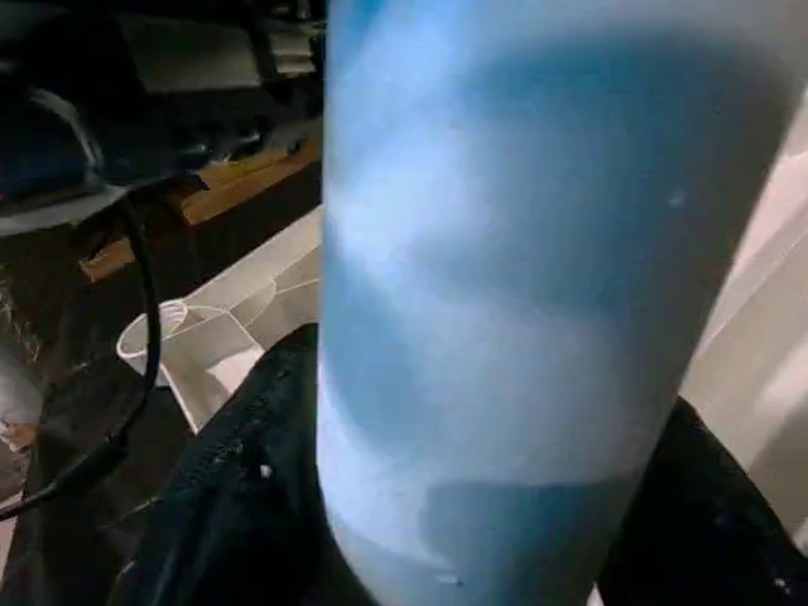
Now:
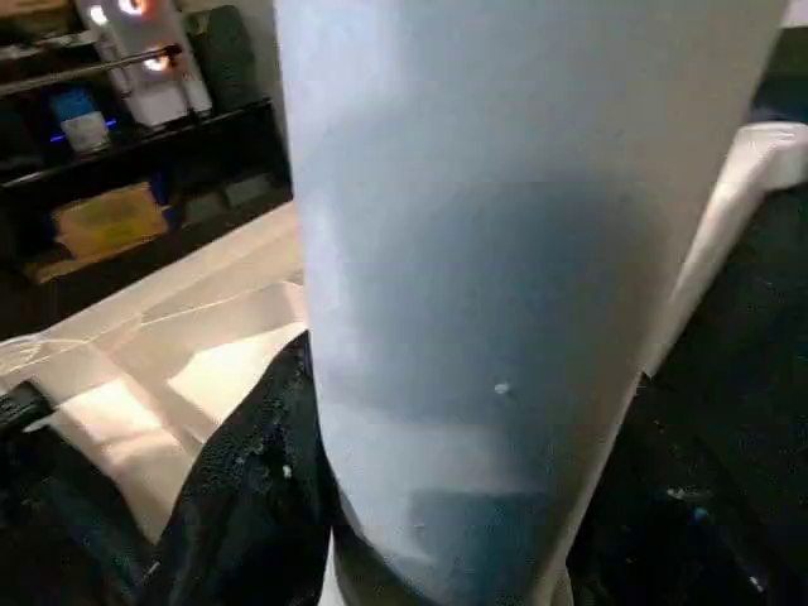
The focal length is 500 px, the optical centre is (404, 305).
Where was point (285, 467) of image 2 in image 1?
on the gripper
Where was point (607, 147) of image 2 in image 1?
out of view
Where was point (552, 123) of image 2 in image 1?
out of view
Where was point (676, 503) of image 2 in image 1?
on the gripper
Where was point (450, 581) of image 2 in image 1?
out of view
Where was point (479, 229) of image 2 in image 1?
out of view
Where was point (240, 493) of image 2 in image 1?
on the gripper
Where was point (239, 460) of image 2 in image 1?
on the gripper
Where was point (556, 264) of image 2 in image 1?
out of view
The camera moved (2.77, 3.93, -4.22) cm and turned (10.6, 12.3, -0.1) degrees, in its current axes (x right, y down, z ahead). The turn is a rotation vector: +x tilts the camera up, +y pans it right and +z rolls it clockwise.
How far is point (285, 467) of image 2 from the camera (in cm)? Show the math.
In image 1: it moves with the camera, so can't triangulate
Depth ≈ 6.7 cm
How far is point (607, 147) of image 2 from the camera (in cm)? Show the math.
In image 1: out of view, so can't triangulate
Depth ≈ 4.2 cm
